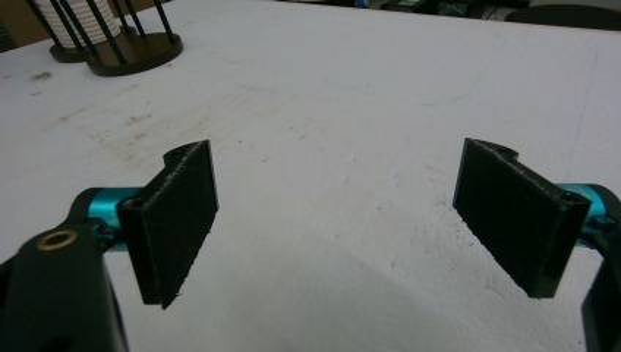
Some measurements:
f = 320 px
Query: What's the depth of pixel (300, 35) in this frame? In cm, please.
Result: About 37.8 cm.
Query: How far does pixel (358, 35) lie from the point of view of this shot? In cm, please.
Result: About 35.7 cm.
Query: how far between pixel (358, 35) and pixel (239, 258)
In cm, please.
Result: About 29.8 cm.
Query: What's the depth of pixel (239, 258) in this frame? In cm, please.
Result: About 15.1 cm.
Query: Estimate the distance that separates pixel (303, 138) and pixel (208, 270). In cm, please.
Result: About 10.8 cm.
